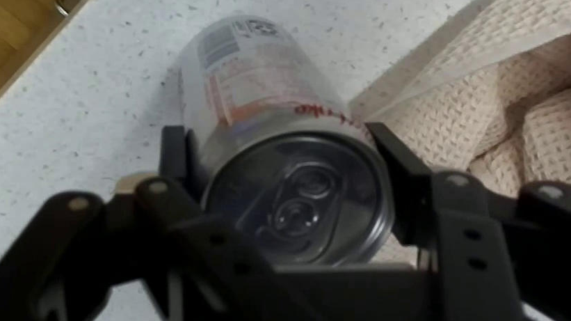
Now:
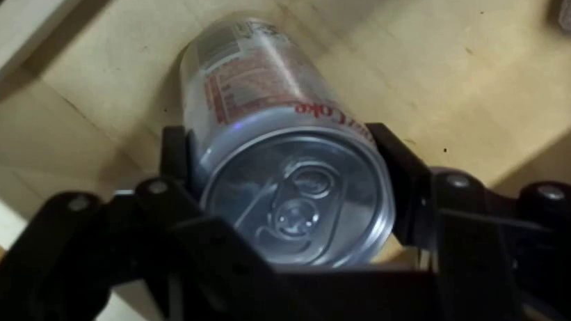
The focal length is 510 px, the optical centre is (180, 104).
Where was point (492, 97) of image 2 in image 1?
out of view
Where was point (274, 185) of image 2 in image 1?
moved
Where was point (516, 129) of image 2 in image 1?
out of view
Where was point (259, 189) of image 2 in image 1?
moved
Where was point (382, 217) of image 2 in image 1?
moved
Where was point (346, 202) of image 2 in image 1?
moved
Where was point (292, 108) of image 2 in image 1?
moved
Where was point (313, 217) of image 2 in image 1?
moved
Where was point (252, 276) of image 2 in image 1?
on the gripper
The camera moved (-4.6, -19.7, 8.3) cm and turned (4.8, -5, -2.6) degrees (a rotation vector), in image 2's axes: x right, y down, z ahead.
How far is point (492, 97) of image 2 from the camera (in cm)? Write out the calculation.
Match in image 1: out of view, so can't triangulate
Depth by eye: about 23.2 cm
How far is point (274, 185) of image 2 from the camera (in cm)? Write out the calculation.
Match in image 1: it moved, so can't triangulate
Depth by eye: about 13.9 cm
